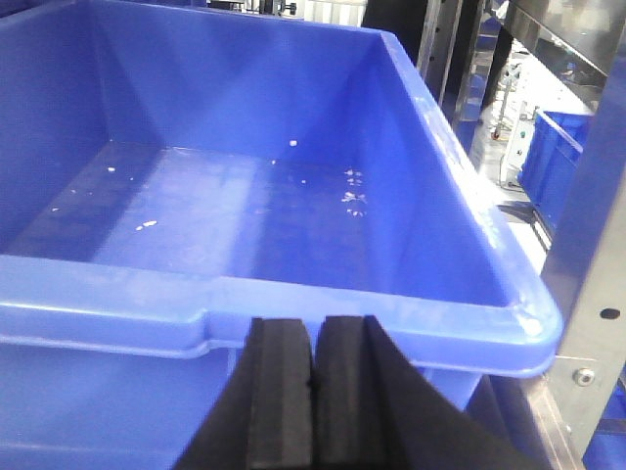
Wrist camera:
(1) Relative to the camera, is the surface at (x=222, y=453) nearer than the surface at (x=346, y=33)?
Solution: yes
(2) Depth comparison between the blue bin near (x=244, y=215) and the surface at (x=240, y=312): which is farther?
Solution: the blue bin near (x=244, y=215)
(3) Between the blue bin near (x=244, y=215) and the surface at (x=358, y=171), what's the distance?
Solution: roughly 16.8cm
